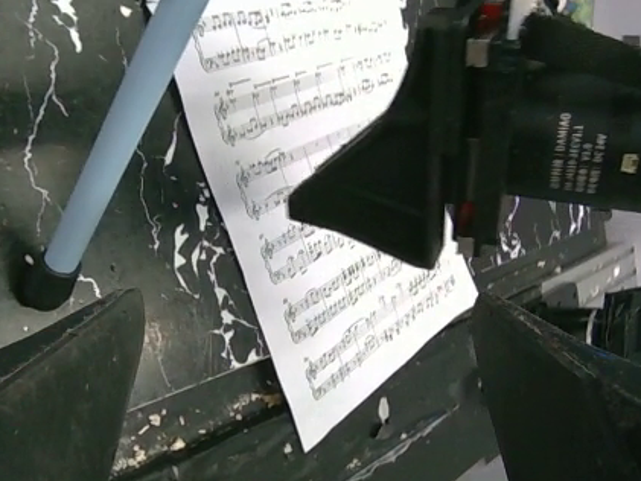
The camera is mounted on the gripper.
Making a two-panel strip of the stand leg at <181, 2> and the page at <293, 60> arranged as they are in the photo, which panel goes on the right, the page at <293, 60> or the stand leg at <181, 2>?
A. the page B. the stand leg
A.

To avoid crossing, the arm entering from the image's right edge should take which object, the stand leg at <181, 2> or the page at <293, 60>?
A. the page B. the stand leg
A.

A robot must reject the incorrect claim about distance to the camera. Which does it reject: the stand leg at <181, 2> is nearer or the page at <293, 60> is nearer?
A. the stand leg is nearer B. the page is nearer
B.

